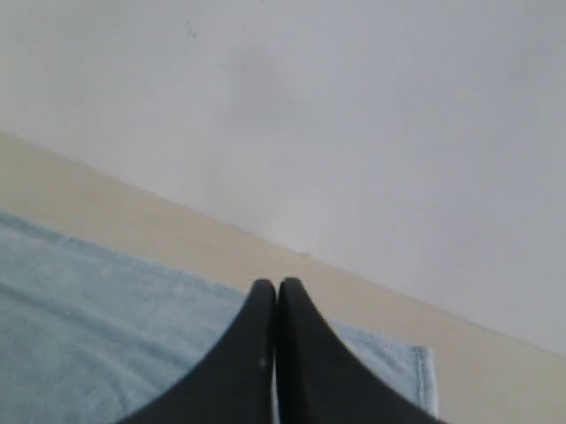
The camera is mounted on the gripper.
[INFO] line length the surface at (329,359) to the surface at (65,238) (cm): 71.6
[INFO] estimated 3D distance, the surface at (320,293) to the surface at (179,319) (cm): 22.5
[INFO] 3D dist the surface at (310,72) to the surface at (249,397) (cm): 62.4
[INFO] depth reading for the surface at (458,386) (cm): 55.7
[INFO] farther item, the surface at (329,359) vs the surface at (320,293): surface at (320,293)
